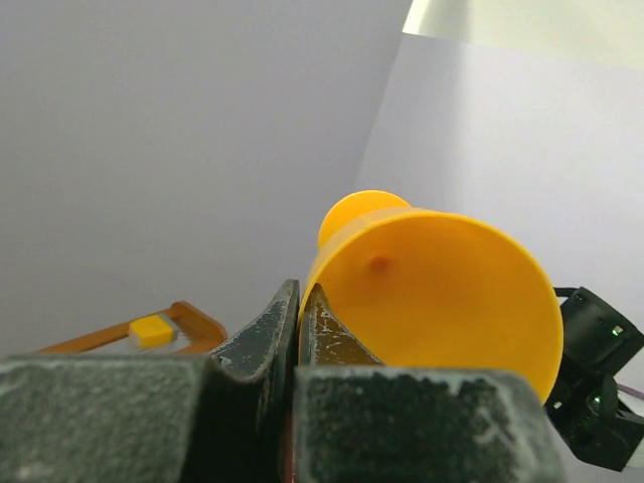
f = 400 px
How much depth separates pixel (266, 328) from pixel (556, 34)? 677 mm
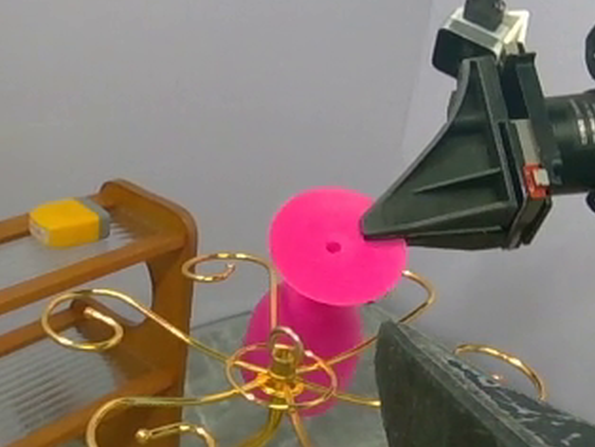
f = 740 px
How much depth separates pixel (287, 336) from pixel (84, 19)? 338 mm
